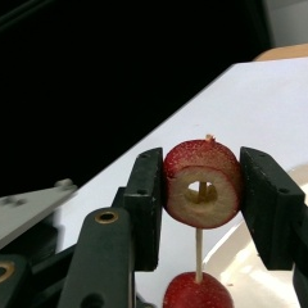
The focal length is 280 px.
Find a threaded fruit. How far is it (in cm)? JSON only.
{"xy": [198, 293], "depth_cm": 12.4}
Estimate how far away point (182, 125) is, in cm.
49.5
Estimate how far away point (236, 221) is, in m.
0.259
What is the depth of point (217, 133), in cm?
41.0
